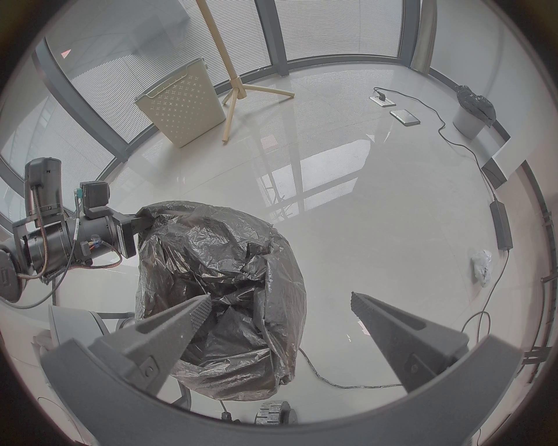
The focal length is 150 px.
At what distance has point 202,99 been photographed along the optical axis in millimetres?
542

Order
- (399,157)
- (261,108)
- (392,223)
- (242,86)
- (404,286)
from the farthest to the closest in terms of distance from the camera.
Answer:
1. (261,108)
2. (242,86)
3. (399,157)
4. (392,223)
5. (404,286)

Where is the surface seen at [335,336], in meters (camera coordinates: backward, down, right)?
(-0.298, 0.275, 0.138)

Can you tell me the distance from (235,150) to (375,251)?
0.62 metres

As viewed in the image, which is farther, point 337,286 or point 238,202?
point 238,202

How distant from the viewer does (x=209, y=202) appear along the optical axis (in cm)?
51.4

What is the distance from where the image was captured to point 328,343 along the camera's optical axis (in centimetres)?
29.5

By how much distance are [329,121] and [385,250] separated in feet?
1.81

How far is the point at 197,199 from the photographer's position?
0.53 metres

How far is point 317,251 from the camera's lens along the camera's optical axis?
0.38 meters

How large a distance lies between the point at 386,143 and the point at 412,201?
10.42 inches

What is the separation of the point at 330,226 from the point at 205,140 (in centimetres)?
71.9

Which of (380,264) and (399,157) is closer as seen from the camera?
(380,264)

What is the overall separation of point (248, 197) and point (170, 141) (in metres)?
0.79

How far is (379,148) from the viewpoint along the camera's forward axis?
463 mm

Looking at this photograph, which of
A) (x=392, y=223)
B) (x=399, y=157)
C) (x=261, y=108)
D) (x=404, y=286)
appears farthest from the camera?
(x=261, y=108)

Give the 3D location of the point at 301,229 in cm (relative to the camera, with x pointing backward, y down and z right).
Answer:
(-41.3, 1.9, 6.3)

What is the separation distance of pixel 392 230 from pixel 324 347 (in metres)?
0.36

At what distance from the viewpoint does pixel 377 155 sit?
455 mm

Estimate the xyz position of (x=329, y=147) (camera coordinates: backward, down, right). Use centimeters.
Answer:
(-50.1, -27.7, 18.5)

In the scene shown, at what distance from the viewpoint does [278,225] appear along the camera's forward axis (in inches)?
17.07

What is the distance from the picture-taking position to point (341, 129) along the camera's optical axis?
528 millimetres

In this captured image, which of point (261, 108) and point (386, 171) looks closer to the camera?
point (386, 171)
